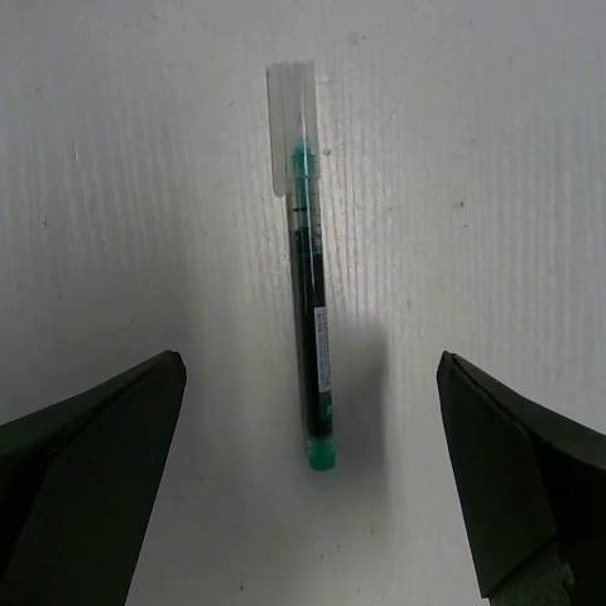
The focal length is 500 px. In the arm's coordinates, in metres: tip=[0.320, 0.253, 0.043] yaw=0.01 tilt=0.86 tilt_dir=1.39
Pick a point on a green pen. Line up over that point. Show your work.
Green pen: pixel (293, 95)
Where the gripper would land: (297, 353)
Gap right in the picture ≈ -0.002 m
Gap up in the picture ≈ 0.090 m
Picture right, in the arm's axes = (cos(yaw), sin(yaw)) = (cos(0.01), sin(0.01)) = (1.000, 0.010)
Picture up, in the arm's axes = (-sin(yaw), cos(yaw)) = (-0.010, 1.000)
Move = gap right × picture right + gap up × picture up = -0.002 × (1.000, 0.010) + 0.090 × (-0.010, 1.000) = (-0.003, 0.090) m
New position = tip + move = (0.320, 0.253) + (-0.003, 0.090) = (0.317, 0.343) m
Distance to move = √((-0.003)² + 0.090²) = 0.090 m
Lined up before the move (within 0.02 m)? 0.090 ≥ 0.02, so no
